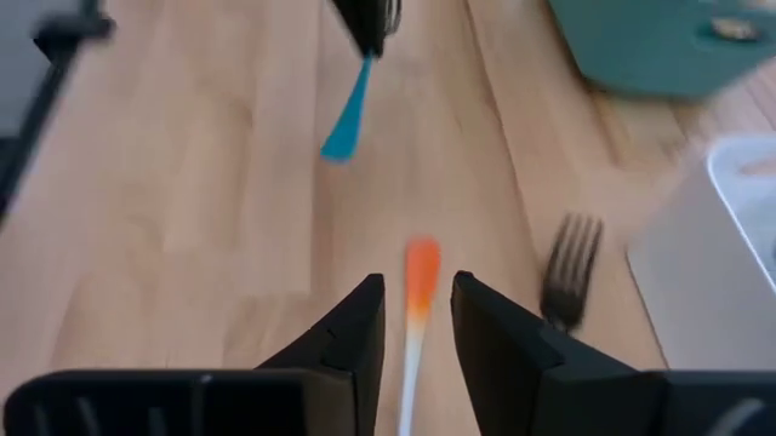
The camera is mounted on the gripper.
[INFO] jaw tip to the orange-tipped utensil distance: 4.9 in.
